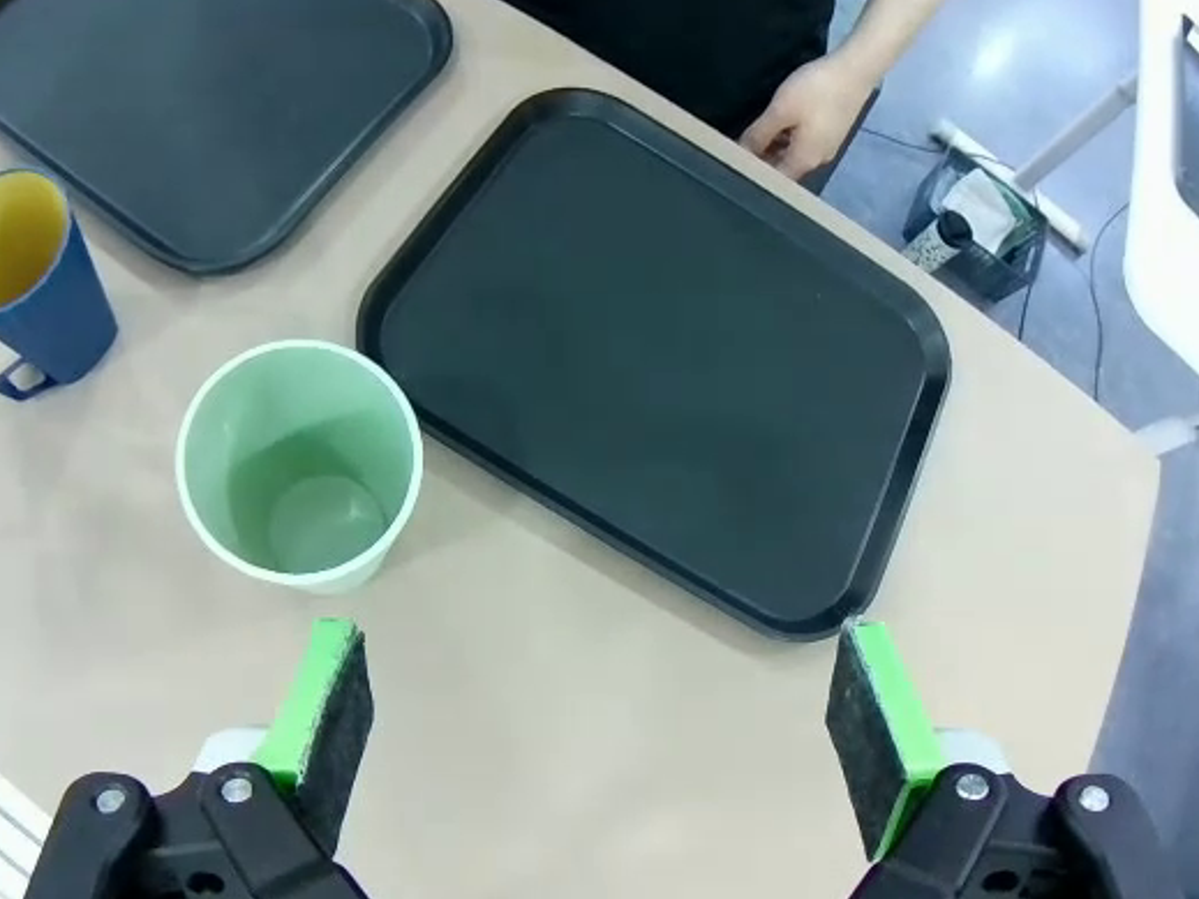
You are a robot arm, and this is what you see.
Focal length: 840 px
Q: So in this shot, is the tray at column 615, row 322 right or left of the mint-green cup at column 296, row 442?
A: right
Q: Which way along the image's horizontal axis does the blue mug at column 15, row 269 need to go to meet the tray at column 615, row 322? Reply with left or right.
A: right
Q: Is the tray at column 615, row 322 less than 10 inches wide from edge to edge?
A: nope
